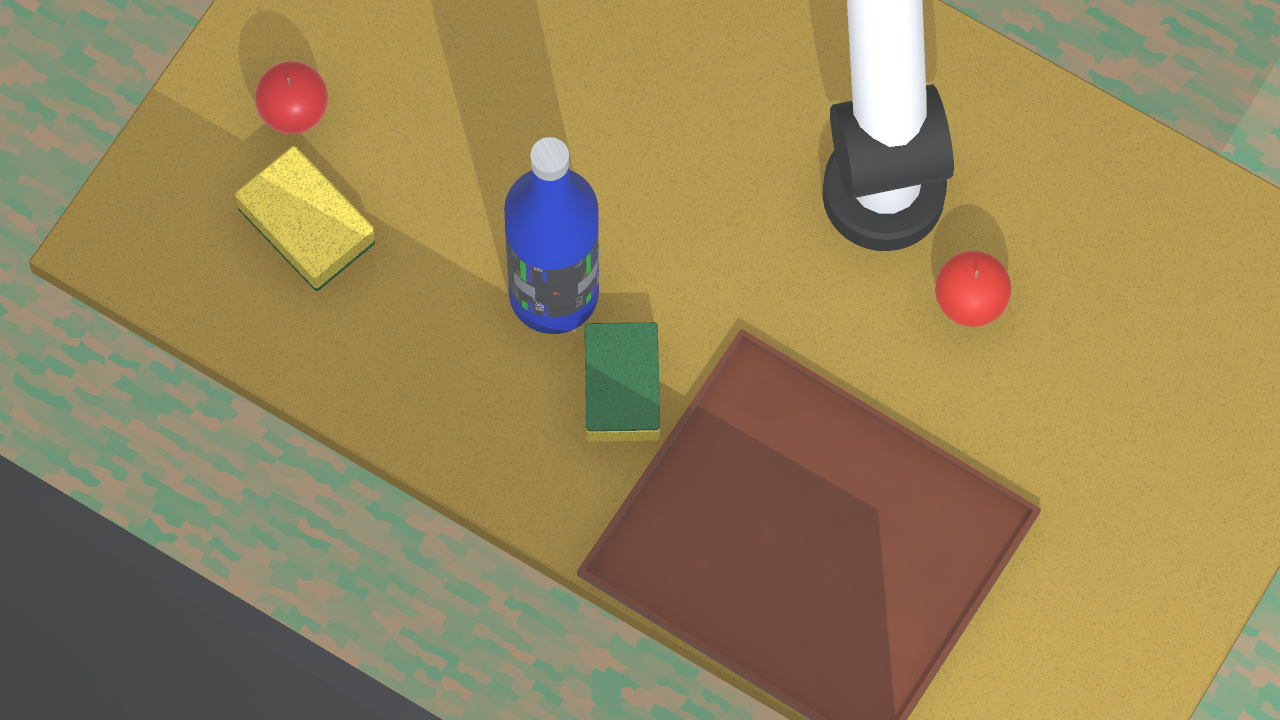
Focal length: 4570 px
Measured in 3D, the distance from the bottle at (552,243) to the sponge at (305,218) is 0.28 m.
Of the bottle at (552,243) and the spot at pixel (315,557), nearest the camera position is the bottle at (552,243).
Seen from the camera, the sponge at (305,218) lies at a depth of 3.84 m.
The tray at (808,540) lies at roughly 3.78 m from the camera.
